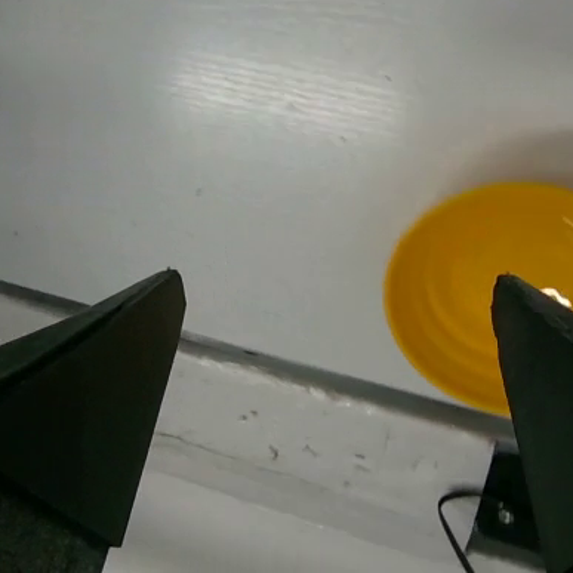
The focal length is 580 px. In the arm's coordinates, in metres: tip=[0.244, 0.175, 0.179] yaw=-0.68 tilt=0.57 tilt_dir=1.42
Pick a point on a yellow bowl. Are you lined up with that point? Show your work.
Yellow bowl: at (542, 233)
Spot straight below the gripper: (449, 131)
Offset right in the picture ≈ 0.051 m
Offset up in the picture ≈ -0.046 m
Picture right, in the arm's axes = (cos(yaw), sin(yaw)) = (cos(-0.68), sin(-0.68)) = (0.778, -0.629)
Picture up, in the arm's axes = (-sin(yaw), cos(yaw)) = (0.629, 0.778)
Move = offset right × picture right + offset up × picture up = 0.051 × (0.778, -0.629) + (-0.046) × (0.629, 0.778) = (0.011, -0.068) m
New position = tip + move = (0.244, 0.175) + (0.011, -0.068) = (0.255, 0.107) m
Distance to move = √(0.011² + (-0.068)²) = 0.069 m
Lined up (within 0.02 m)? 0.069 ≥ 0.02, so no
